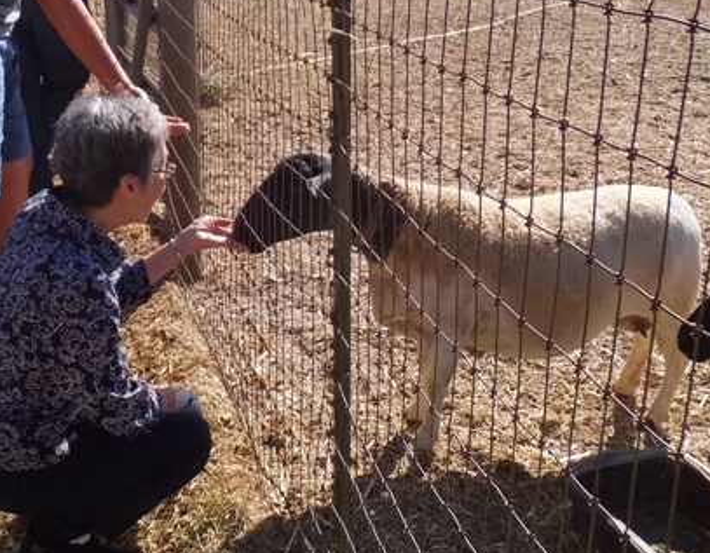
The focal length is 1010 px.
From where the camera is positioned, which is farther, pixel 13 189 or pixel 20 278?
pixel 13 189

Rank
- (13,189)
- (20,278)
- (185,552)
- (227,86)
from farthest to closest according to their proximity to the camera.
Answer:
(227,86)
(13,189)
(185,552)
(20,278)

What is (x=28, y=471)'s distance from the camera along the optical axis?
277 centimetres

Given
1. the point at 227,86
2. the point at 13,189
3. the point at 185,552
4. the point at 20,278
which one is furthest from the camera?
the point at 227,86

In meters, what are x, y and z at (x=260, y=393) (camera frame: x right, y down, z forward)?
(-0.37, 0.45, 3.95)

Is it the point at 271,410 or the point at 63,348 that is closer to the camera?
the point at 63,348

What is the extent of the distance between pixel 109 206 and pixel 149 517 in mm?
1261

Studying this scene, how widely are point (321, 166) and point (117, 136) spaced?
1178 millimetres

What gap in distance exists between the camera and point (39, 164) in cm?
460

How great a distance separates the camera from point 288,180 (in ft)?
11.9

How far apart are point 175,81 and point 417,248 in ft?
5.59

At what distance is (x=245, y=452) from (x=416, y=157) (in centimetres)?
242

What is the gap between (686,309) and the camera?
3896mm

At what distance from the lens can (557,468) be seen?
383 cm

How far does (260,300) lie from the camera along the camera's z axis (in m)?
4.36

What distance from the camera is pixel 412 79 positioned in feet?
30.0

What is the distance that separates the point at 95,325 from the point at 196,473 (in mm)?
694

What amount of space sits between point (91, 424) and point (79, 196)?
2.26 ft

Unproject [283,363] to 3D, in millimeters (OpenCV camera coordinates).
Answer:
(-306, 370, 4309)

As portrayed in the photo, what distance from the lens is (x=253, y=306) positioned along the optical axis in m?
4.62

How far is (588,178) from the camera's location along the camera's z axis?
6.16 m

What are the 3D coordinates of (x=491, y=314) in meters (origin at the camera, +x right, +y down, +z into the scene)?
(0.51, 0.14, 3.77)
